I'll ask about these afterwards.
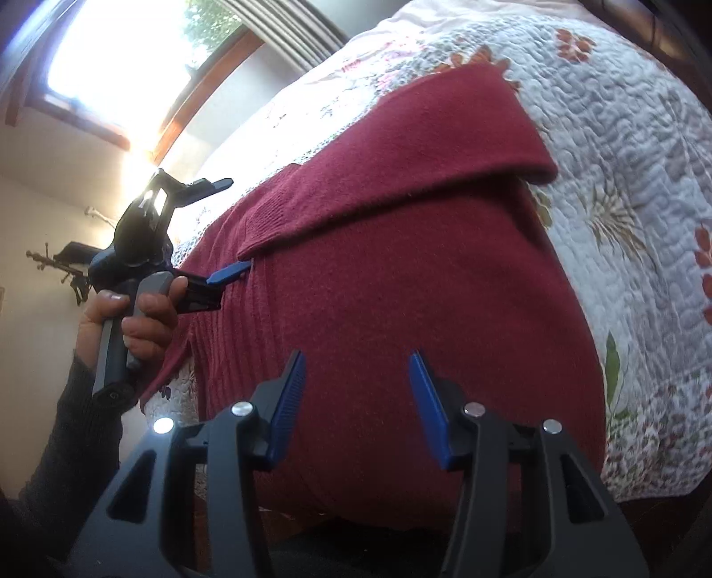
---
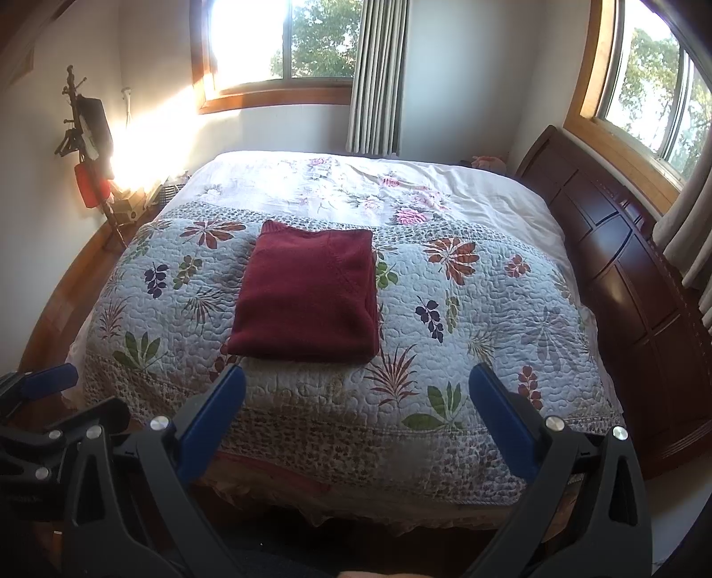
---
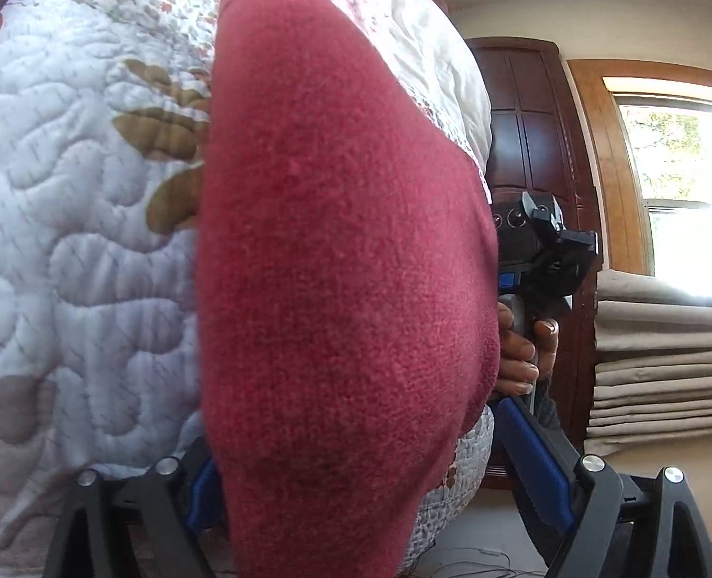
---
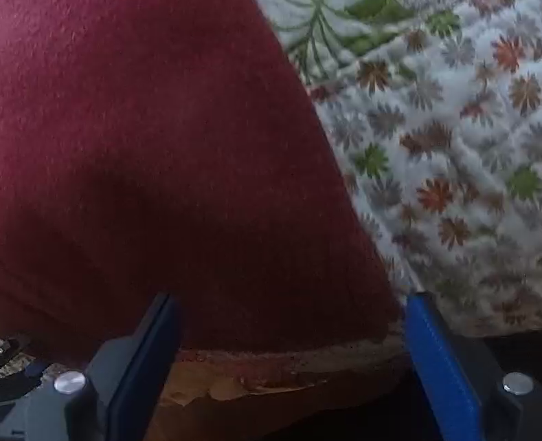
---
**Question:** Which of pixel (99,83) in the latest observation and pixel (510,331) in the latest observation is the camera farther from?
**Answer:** Pixel (510,331) in the latest observation.

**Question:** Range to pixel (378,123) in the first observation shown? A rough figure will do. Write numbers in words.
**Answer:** Twenty-three centimetres.

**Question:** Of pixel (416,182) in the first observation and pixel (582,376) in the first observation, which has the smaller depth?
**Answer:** Pixel (582,376) in the first observation.

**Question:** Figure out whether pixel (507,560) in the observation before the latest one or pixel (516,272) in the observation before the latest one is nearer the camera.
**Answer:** Pixel (516,272) in the observation before the latest one.

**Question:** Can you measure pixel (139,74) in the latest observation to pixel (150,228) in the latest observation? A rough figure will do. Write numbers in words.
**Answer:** Six centimetres.

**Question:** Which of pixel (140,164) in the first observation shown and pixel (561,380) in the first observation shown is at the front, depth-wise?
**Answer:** Pixel (561,380) in the first observation shown.

